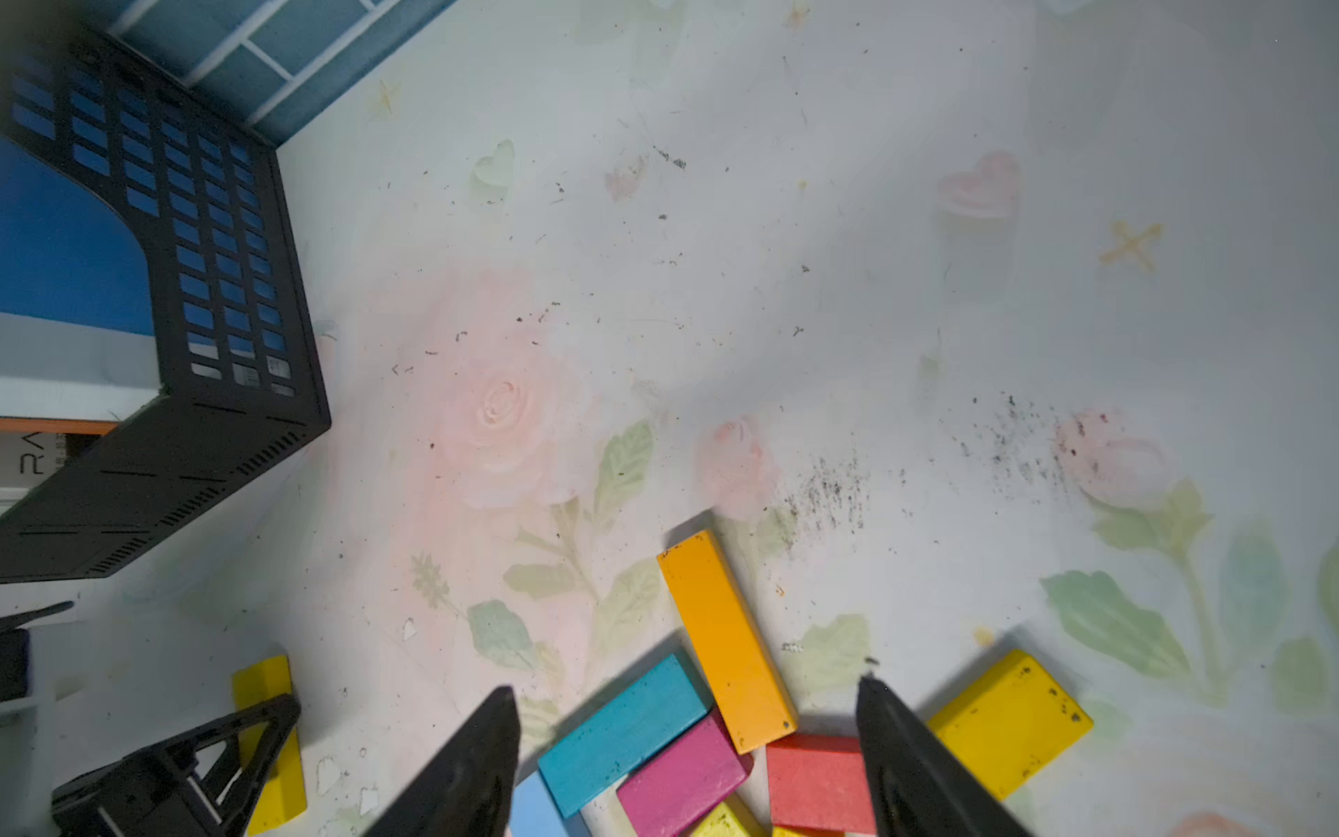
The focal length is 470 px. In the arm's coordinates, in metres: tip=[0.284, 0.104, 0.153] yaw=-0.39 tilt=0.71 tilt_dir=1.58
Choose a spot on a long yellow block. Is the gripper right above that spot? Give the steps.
Long yellow block: at (755, 704)
Going straight down, the gripper lands at: (769, 596)
Error right in the image ≈ -0.005 m
Error up in the image ≈ -0.042 m
Image right, in the arm's axes = (cos(yaw), sin(yaw)) = (cos(-0.39), sin(-0.39)) = (0.925, -0.380)
Image up, in the arm's axes = (-sin(yaw), cos(yaw)) = (0.380, 0.925)
Move = error right × image right + error up × image up = -0.005 × (0.925, -0.380) + (-0.042) × (0.380, 0.925) = (-0.021, -0.037) m
Goal = tip + move = (0.284, 0.104) + (-0.021, -0.037) = (0.263, 0.067) m
Distance to move = √((-0.021)² + (-0.037)²) = 0.043 m
Lined up (within 0.02 m)? 0.043 ≥ 0.02, so no
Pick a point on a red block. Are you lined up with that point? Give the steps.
Red block: at (816, 765)
Going straight down, the gripper lands at: (769, 596)
Error right in the image ≈ 0.019 m
Error up in the image ≈ -0.062 m
Image right, in the arm's axes = (cos(yaw), sin(yaw)) = (cos(-0.39), sin(-0.39)) = (0.925, -0.380)
Image up, in the arm's axes = (-sin(yaw), cos(yaw)) = (0.380, 0.925)
Move = error right × image right + error up × image up = 0.019 × (0.925, -0.380) + (-0.062) × (0.380, 0.925) = (-0.006, -0.065) m
Goal = tip + move = (0.284, 0.104) + (-0.006, -0.065) = (0.278, 0.039) m
Distance to move = √((-0.006)² + (-0.065)²) = 0.065 m
Lined up (within 0.02 m)? 0.065 ≥ 0.02, so no
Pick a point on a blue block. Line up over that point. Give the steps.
Blue block: at (657, 707)
Going straight down, the gripper lands at: (769, 596)
Error right in the image ≈ -0.052 m
Error up in the image ≈ -0.049 m
Image right, in the arm's axes = (cos(yaw), sin(yaw)) = (cos(-0.39), sin(-0.39)) = (0.925, -0.380)
Image up, in the arm's axes = (-sin(yaw), cos(yaw)) = (0.380, 0.925)
Move = error right × image right + error up × image up = -0.052 × (0.925, -0.380) + (-0.049) × (0.380, 0.925) = (-0.067, -0.026) m
Goal = tip + move = (0.284, 0.104) + (-0.067, -0.026) = (0.217, 0.078) m
Distance to move = √((-0.067)² + (-0.026)²) = 0.072 m
Lined up before moving (within 0.02 m)? 0.072 ≥ 0.02, so no
